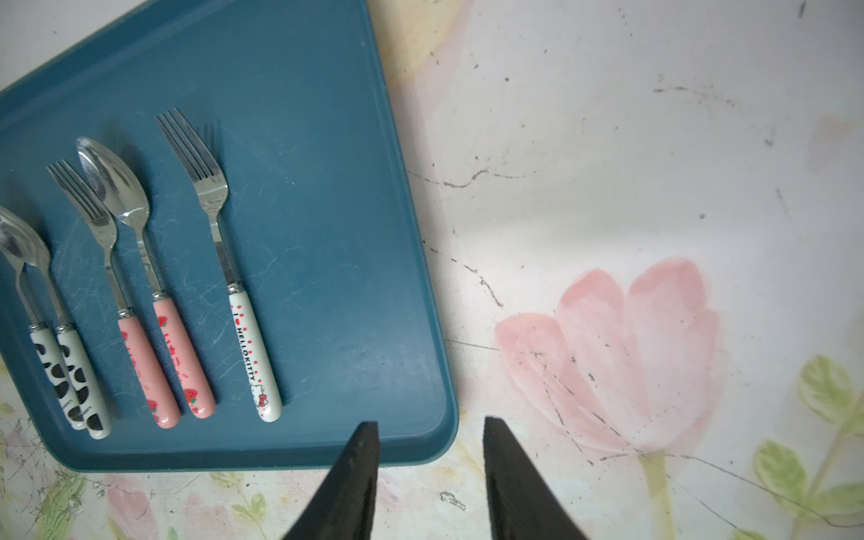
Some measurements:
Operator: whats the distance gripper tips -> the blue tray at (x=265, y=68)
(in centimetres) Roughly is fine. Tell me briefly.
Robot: Looks like 19 cm.
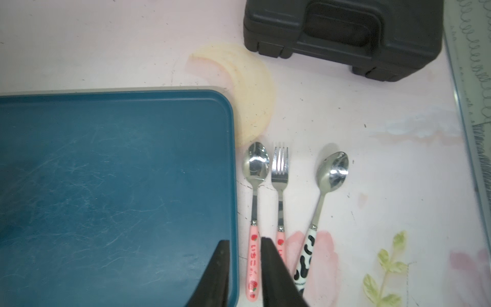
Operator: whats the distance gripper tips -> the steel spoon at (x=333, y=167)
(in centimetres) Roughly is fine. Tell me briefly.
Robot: Looks like 17 cm.
